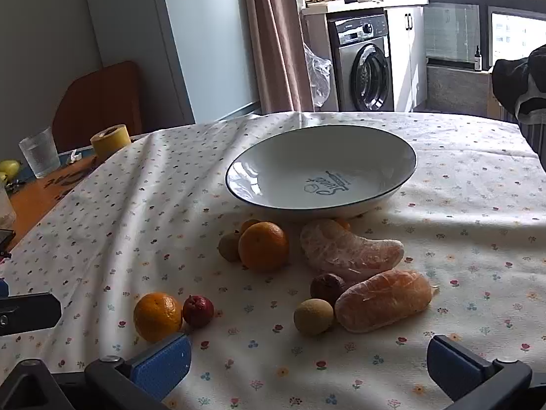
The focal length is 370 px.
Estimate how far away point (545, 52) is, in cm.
92.6
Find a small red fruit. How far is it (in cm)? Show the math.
Position in the image: (196, 311)
Edge pixels: (198, 295), (198, 328)
Apparent size = 328 - 295 = 33 px
Actual size ≈ 2.5 cm
Depth = focal length · actual size / apparent size = 370 · 2.5 / 33 = 28.0 cm
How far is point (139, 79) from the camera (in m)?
1.152
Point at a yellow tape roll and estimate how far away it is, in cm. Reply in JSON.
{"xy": [113, 139], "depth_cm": 63.4}
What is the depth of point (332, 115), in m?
0.624
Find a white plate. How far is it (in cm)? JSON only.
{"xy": [325, 170], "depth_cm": 44.2}
